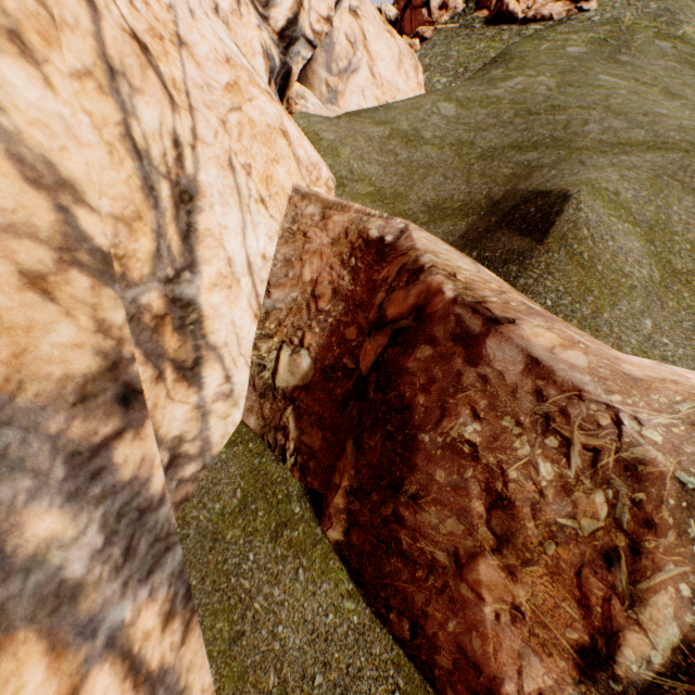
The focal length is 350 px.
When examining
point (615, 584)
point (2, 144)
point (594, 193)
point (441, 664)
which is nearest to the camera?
point (2, 144)

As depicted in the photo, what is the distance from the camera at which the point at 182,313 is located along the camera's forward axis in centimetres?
528

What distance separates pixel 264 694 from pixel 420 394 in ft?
11.4

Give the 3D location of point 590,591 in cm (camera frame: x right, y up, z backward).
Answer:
(206, -207, -296)

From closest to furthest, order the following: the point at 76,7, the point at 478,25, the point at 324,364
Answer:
the point at 76,7, the point at 324,364, the point at 478,25

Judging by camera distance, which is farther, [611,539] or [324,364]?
[324,364]

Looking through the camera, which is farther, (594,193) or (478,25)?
(478,25)

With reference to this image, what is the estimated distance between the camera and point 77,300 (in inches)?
115

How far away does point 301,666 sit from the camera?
3615mm

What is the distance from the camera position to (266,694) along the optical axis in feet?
11.6

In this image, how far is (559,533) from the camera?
3143 millimetres

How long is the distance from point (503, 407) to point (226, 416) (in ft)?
14.1

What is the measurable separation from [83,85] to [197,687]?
624cm

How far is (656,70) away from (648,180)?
1631 centimetres

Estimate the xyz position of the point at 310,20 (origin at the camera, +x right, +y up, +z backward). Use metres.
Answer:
(-1.39, 12.17, -12.91)

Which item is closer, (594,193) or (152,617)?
(152,617)

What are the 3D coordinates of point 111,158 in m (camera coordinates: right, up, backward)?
(-2.73, 2.19, -4.02)

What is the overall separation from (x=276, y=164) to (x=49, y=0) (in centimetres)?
493

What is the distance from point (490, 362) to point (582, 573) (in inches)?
79.6

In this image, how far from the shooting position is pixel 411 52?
21016mm

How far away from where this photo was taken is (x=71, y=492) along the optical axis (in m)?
2.58

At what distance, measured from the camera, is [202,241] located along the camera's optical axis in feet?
18.5

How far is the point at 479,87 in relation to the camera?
14562mm
